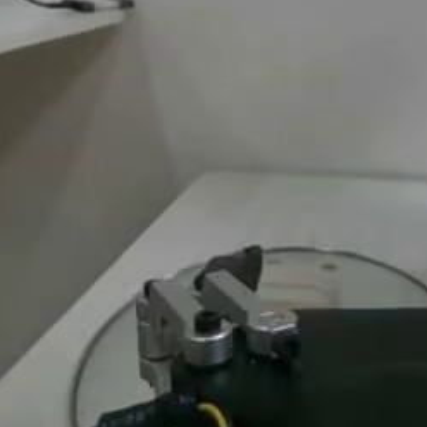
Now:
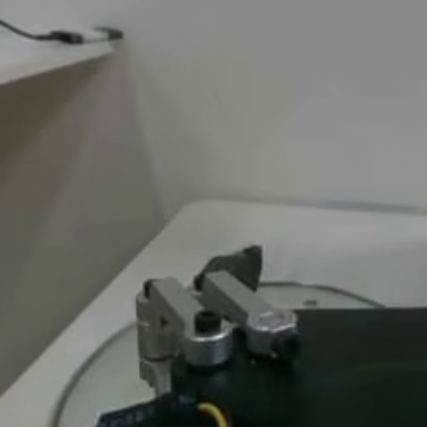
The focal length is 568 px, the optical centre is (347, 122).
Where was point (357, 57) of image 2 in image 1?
[371, 22]
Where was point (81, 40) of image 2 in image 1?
[92, 8]
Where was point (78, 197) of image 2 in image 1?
[92, 167]
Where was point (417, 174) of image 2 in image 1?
out of view
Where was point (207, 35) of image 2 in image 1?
[219, 2]
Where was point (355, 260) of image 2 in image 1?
[371, 227]
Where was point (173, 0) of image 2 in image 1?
out of view
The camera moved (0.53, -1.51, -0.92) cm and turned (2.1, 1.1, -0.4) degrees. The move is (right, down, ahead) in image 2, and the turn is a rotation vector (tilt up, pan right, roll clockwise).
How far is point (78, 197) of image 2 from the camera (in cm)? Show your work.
In image 1: (92, 167)
Lens distortion: small
Corrected for the turn = (92, 167) rotated by (-2.1, -1.1, 0.4) degrees = (77, 187)
Shift in y = 187 - 197 = -10 px
Pixels from centre = 187 - 122 = 65 px
Depth = (focal length * move down - pixels from centre * move ahead) / shift = (568 * (-1.51) - 65 * (-0.92)) / (-10) = (-857.68 - (-59.8)) / (-10) = -797.88 / (-10) = 79.8 cm
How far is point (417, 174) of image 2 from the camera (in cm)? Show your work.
In image 1: out of view, so can't triangulate
Depth by eye: about 72.0 cm
